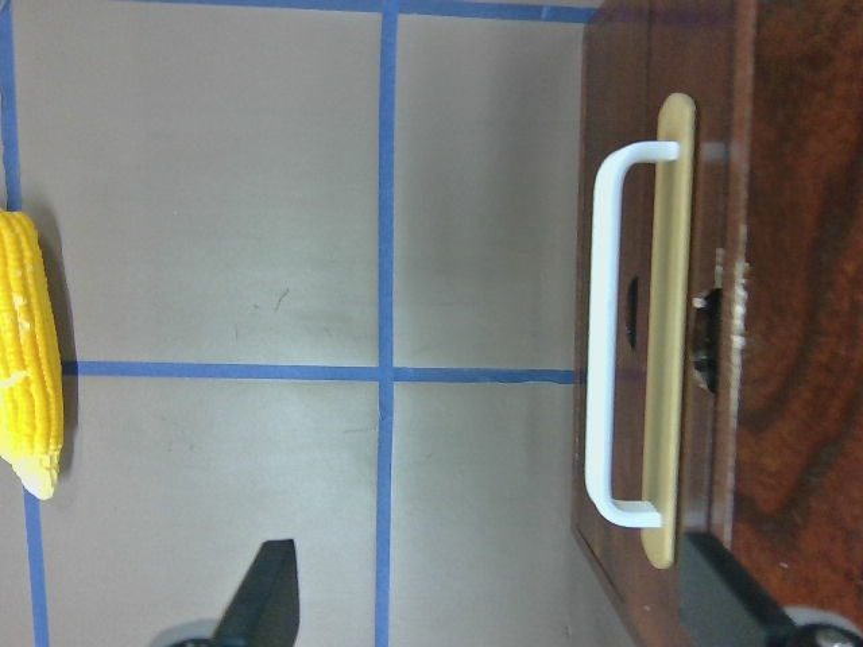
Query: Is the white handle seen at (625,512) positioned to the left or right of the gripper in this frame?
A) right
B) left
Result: A
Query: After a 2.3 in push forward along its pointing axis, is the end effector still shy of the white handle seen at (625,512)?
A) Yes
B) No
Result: A
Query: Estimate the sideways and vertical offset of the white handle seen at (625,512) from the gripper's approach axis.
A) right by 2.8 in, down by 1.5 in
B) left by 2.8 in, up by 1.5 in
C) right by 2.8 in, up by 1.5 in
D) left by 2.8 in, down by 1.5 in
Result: A
